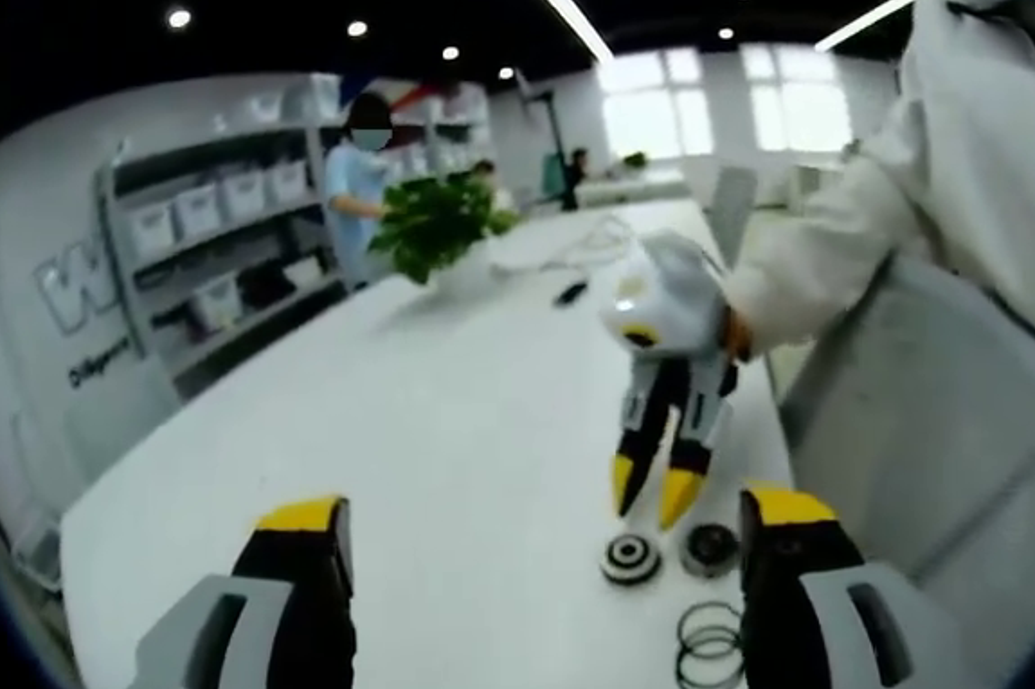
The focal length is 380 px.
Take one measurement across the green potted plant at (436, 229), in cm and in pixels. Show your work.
Actual size ≈ 27.3 cm
Edges: (407, 276), (470, 177)
Size in the image = √((470 − 407)² + (276 − 177)²) = 117 px
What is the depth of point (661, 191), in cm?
294.0
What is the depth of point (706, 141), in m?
4.231
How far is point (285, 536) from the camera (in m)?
0.070
